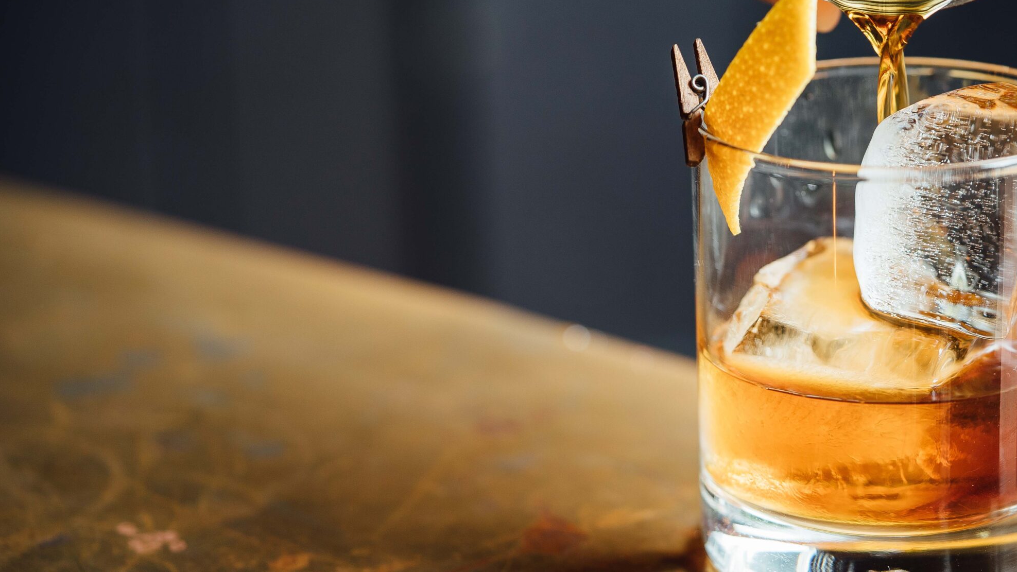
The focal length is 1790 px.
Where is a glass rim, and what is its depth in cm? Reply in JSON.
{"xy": [952, 168], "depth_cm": 35.3}
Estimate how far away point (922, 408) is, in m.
0.370
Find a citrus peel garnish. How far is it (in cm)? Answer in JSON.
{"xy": [760, 91], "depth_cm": 37.2}
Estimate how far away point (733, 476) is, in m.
0.397
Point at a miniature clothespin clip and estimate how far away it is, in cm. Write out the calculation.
Position in the image: (694, 98)
Edge pixels: (694, 165), (696, 39)
Size in pixels = √((696 − 694)² + (165 − 39)²) = 126 px
Actual size ≈ 2.8 cm
Depth = focal length × actual size ÷ size in pixels = 1790 × 2.8 ÷ 126 = 39.8 cm
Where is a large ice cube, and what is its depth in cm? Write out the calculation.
Position in the image: (832, 332)
Edge pixels: (740, 304), (956, 372)
Size in pixels = √((956 − 740)² + (372 − 304)²) = 226 px
Actual size ≈ 4.9 cm
Depth = focal length × actual size ÷ size in pixels = 1790 × 4.9 ÷ 226 = 38.8 cm
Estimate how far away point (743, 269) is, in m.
0.394
